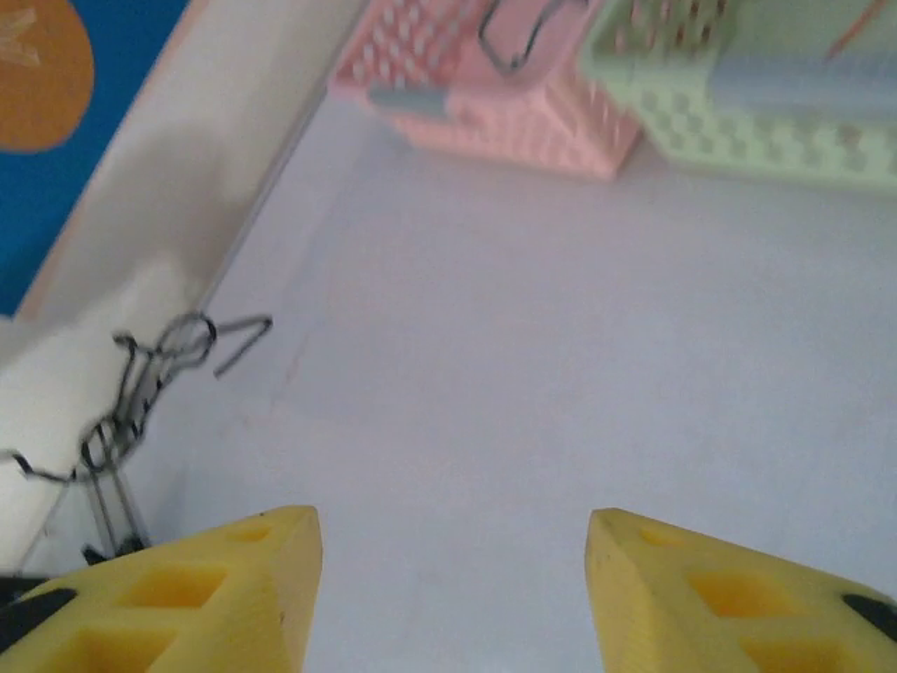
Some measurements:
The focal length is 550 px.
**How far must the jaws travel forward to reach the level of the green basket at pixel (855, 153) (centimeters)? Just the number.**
13.0

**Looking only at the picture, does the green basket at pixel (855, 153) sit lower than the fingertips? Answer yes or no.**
No.

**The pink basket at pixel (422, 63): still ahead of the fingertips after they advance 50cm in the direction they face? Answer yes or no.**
No.

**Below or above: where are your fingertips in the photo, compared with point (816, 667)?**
Above.

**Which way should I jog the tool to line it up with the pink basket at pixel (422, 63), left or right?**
left

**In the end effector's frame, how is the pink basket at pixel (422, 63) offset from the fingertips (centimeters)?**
2.3 left; 7.0 up; 38.9 forward

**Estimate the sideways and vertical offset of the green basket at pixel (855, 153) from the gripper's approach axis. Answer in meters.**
0.139 right; 0.044 up

